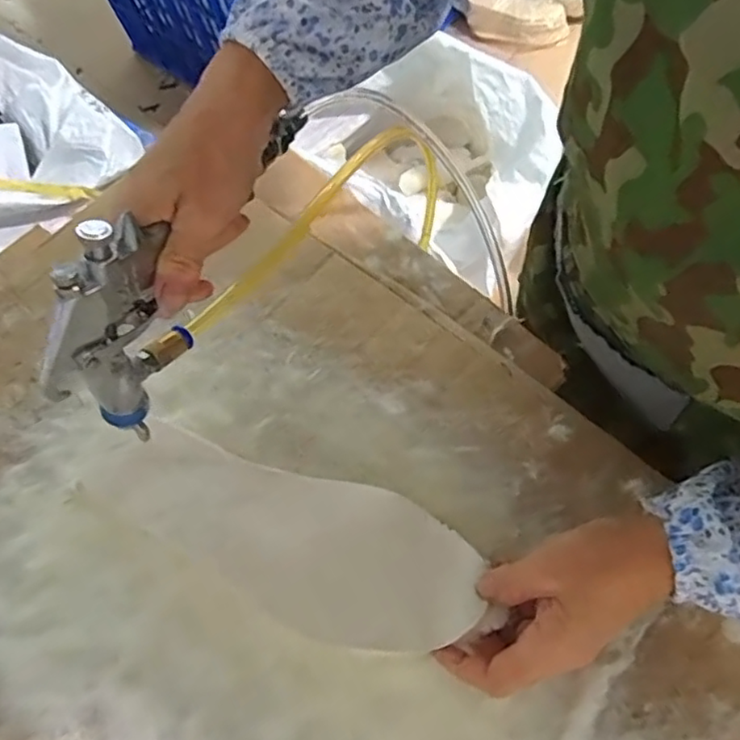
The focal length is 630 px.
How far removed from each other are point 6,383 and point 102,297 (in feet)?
0.775

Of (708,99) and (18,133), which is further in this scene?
(18,133)

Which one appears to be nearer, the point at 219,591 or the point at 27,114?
the point at 219,591

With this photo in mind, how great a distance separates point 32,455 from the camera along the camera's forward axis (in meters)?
0.453

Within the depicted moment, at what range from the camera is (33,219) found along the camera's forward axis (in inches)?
25.47

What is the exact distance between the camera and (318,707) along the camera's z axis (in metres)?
0.365

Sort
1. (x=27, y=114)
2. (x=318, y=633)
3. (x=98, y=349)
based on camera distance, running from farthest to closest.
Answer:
1. (x=27, y=114)
2. (x=318, y=633)
3. (x=98, y=349)

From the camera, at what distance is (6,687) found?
1.225 ft

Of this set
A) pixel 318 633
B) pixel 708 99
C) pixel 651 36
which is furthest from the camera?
pixel 318 633

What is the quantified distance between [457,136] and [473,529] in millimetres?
1134

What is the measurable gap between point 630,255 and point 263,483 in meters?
0.259

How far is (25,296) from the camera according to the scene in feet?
1.716

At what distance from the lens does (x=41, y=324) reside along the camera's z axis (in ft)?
1.661

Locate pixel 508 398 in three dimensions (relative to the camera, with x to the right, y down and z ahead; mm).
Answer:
(99, 20, 442)

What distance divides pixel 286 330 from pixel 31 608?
247 mm

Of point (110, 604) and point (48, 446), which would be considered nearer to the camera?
point (110, 604)

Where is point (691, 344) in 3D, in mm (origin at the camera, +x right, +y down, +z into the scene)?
(140, -11, 268)

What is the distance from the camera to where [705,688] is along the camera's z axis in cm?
38.0

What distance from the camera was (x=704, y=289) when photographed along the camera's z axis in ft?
0.791

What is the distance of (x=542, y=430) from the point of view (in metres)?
0.427

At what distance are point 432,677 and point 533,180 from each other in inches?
31.78

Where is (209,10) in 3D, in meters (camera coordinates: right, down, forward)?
(-0.328, -0.739, 1.285)

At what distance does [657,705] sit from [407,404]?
241mm
